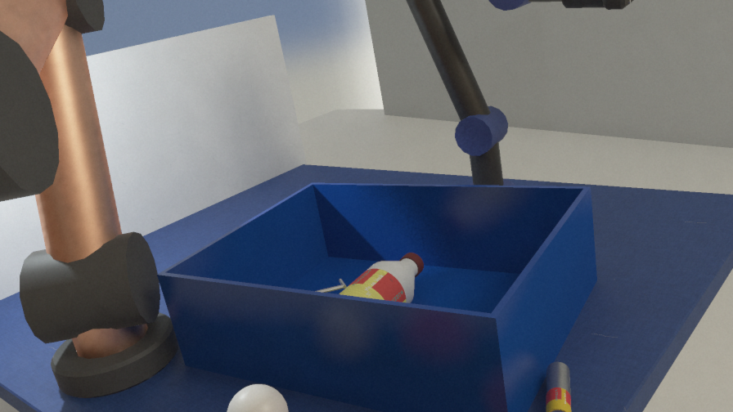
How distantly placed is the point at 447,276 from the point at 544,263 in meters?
0.256

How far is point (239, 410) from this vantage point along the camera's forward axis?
59.0 cm

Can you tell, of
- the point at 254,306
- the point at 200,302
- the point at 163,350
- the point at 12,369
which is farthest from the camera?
the point at 12,369

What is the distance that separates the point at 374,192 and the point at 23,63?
0.522 meters

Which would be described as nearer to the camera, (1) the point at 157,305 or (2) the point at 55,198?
(2) the point at 55,198

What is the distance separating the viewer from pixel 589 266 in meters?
0.761

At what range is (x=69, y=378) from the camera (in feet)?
2.429

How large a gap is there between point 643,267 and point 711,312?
1694 mm

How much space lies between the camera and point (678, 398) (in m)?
1.879

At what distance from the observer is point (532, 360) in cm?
60.0

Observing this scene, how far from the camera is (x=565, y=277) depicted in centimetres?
68.2

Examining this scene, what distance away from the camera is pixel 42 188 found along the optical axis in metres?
0.451

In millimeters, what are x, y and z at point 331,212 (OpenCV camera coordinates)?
(-51, 10, 965)

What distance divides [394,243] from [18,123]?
1.867ft

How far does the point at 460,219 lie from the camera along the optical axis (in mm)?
855

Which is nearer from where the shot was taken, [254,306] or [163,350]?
[254,306]

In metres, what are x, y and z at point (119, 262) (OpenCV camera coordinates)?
(-0.272, 0.063, 0.729)

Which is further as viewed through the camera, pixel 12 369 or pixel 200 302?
pixel 12 369

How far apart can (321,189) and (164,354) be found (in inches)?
12.57

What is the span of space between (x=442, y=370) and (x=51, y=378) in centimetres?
51.2

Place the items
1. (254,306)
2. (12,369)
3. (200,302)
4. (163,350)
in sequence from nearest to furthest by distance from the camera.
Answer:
(254,306) < (200,302) < (163,350) < (12,369)

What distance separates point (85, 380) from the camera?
28.95 inches

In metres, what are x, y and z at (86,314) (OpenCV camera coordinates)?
(-0.309, 0.119, 0.730)
